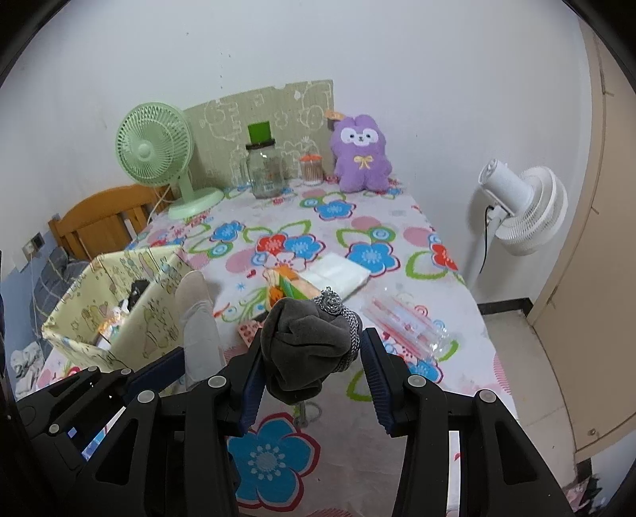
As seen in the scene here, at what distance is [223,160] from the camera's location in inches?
25.51

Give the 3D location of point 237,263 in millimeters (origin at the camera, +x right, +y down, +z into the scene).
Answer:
(-125, -15, 378)

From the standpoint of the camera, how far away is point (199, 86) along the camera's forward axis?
491 millimetres

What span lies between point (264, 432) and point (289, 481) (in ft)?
0.17

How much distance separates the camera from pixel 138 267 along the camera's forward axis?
10.50 inches

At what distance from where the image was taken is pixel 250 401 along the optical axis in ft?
0.25

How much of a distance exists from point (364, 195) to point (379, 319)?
14.24 inches

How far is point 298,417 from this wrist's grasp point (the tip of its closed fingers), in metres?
0.11

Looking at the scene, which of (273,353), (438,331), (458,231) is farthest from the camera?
(458,231)

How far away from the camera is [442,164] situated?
0.62 metres

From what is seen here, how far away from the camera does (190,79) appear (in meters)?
0.47

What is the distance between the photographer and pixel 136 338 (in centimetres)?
16.6

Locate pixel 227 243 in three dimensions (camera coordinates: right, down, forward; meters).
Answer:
(-0.162, -0.053, 0.429)

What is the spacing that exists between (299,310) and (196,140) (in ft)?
2.45

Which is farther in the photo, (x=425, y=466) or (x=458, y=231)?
(x=458, y=231)

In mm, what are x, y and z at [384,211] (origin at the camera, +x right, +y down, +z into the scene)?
(135, -121, 464)

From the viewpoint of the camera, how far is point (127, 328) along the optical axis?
0.16m

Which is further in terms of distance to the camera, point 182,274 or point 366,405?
point 182,274

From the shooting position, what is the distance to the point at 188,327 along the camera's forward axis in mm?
149

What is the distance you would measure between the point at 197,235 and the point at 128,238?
63.4 centimetres

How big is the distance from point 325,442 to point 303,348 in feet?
0.45

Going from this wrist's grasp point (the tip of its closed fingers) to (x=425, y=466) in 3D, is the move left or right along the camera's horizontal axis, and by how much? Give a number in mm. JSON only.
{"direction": "right", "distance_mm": 25}

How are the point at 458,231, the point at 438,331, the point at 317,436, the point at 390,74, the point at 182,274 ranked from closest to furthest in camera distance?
the point at 317,436, the point at 438,331, the point at 182,274, the point at 390,74, the point at 458,231

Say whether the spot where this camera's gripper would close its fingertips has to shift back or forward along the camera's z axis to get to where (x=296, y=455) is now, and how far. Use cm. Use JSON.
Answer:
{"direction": "forward", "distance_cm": 3.2}

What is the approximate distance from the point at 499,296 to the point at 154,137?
146.6cm

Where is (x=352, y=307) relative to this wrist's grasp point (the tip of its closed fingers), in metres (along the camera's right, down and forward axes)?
(0.041, 0.004, 0.154)

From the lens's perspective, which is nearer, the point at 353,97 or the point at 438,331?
the point at 438,331
